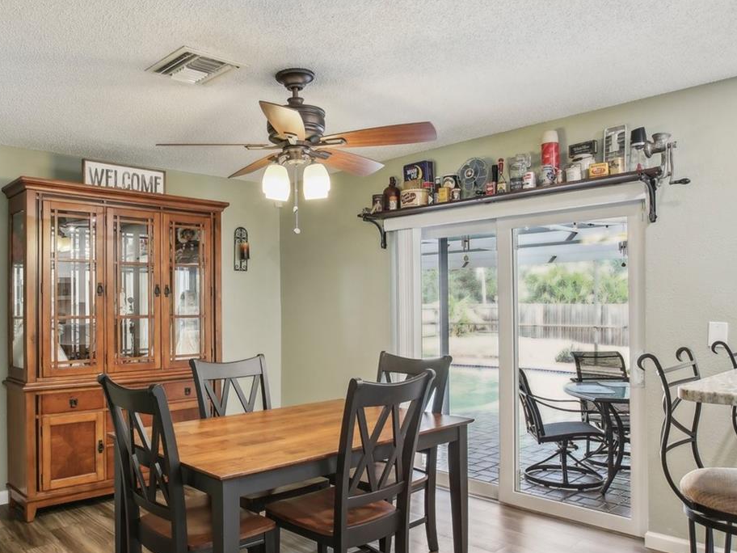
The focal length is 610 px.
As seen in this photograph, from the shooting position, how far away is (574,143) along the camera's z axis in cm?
392

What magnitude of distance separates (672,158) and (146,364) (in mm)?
3447

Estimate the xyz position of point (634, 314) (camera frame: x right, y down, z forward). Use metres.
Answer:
(1.47, 0.23, 3.73)

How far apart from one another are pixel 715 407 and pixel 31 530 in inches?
151

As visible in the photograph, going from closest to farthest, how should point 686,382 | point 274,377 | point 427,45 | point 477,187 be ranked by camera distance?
point 686,382 → point 427,45 → point 477,187 → point 274,377

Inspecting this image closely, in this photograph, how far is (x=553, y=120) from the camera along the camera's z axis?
399cm

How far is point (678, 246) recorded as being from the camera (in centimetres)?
356

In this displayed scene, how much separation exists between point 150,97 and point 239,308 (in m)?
2.42

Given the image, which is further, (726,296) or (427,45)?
(726,296)

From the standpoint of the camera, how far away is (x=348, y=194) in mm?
5100

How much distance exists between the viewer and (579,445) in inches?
174

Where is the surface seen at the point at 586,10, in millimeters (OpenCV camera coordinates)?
(807, -1011, 2562)

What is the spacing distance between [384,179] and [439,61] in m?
1.93

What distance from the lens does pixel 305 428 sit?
9.10 feet

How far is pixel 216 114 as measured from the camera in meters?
3.48

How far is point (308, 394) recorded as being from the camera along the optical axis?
532 centimetres

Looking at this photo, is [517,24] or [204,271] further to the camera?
[204,271]

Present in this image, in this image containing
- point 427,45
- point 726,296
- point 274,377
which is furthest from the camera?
point 274,377

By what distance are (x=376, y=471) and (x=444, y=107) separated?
2.09 m

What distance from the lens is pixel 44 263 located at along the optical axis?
362 centimetres

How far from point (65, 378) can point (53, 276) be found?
2.18 feet

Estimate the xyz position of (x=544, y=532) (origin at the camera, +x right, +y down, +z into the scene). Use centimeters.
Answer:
(99, 149, 367)

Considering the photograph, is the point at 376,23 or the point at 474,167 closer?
the point at 376,23
